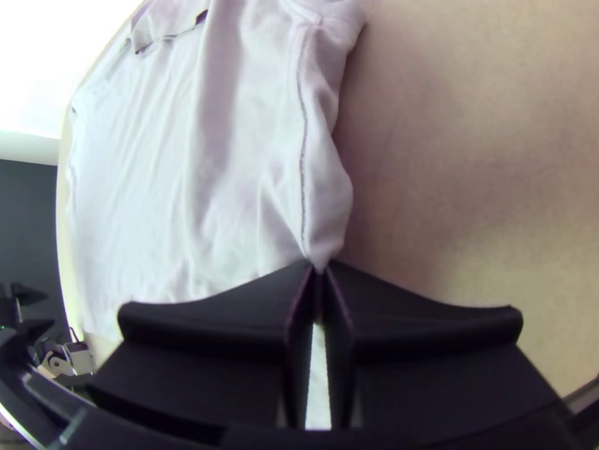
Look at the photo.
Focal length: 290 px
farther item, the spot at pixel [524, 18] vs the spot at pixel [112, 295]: The spot at pixel [112, 295].
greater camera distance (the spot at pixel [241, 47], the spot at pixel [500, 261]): The spot at pixel [241, 47].
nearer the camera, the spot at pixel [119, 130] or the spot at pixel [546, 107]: The spot at pixel [546, 107].
